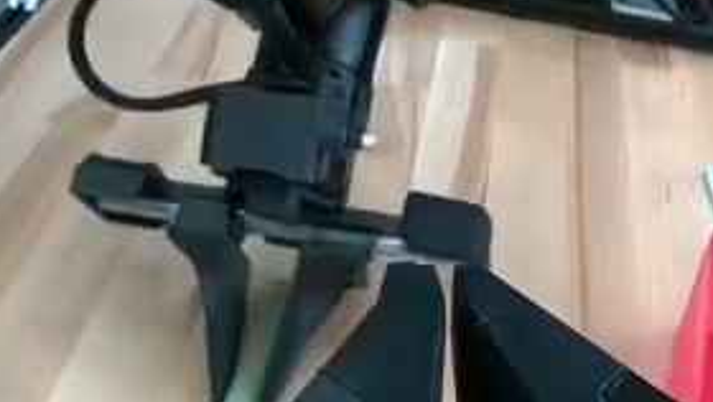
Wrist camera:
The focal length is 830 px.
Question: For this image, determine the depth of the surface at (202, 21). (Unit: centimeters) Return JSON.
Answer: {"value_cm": 58.0}

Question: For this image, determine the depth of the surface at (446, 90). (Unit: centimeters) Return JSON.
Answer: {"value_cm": 54.6}

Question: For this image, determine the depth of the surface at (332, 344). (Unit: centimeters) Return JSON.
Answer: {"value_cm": 38.8}

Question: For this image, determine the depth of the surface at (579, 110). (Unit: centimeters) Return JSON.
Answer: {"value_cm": 54.6}

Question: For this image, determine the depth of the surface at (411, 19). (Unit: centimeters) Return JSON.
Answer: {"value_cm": 61.0}

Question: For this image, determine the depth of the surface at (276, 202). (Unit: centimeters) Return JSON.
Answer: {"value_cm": 34.4}

